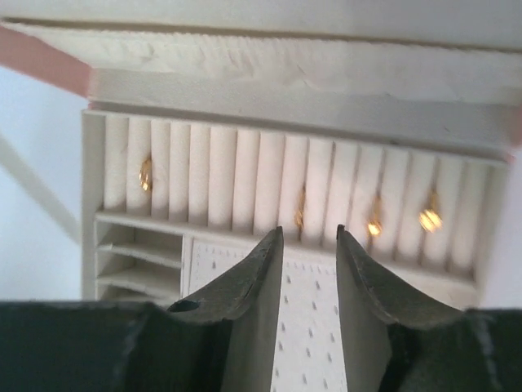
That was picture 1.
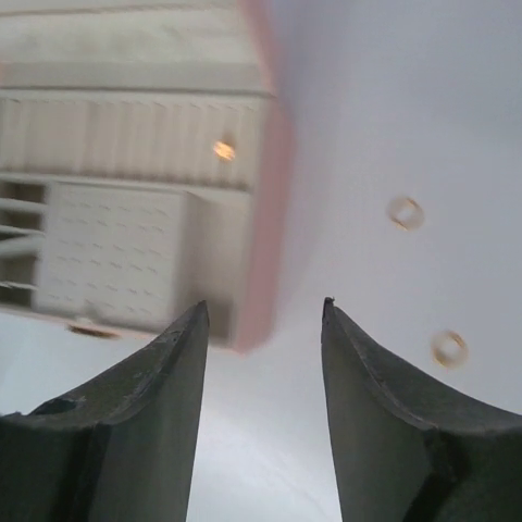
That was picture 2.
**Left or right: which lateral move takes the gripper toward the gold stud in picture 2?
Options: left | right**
right

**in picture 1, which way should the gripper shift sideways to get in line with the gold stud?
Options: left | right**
left

